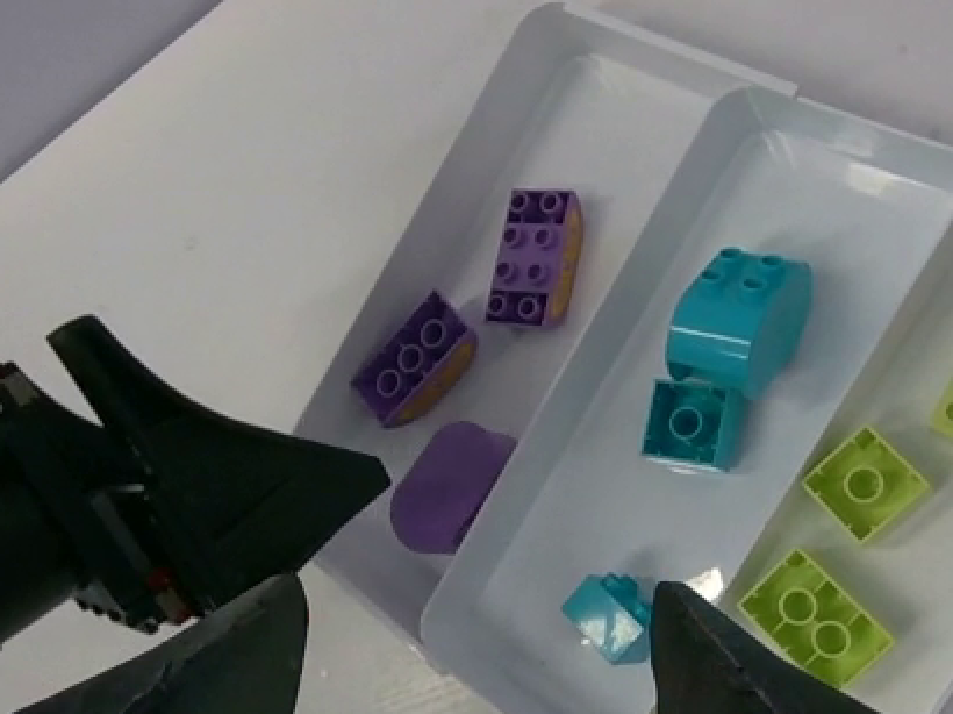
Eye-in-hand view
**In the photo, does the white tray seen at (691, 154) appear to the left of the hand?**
No

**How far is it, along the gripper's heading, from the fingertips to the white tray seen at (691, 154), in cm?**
25.0 cm

